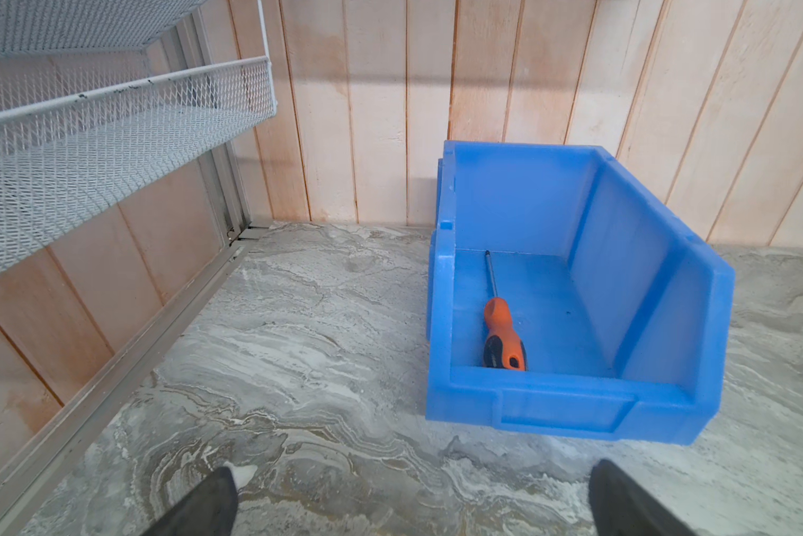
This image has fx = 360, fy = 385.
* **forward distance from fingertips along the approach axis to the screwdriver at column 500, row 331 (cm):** 15.5
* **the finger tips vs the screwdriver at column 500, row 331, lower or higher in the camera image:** lower
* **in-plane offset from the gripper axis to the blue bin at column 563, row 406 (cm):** right by 8.5 / down by 6.3
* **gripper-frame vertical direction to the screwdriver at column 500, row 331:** down
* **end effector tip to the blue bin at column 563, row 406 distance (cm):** 13.6
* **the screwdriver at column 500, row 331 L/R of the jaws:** right
